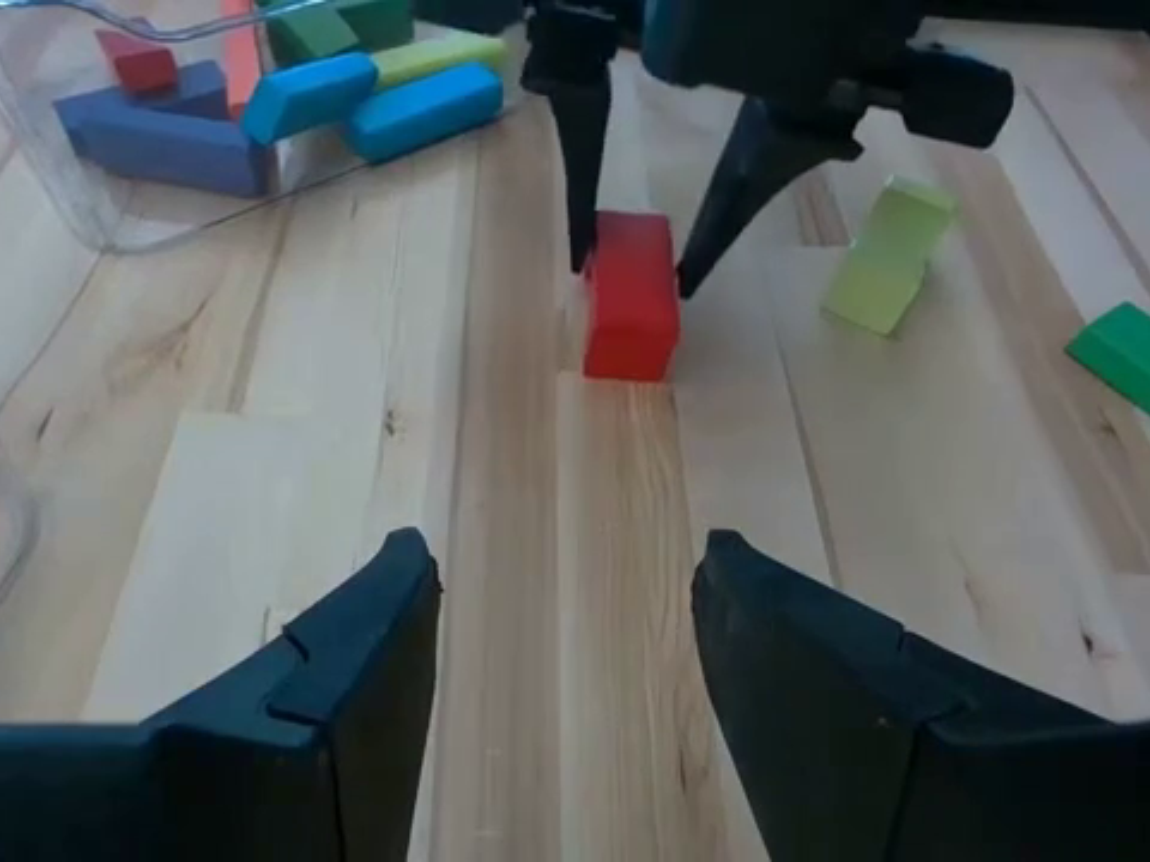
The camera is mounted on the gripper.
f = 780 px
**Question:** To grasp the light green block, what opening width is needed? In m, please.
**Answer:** The real-world width of the light green block is close to 0.029 m.

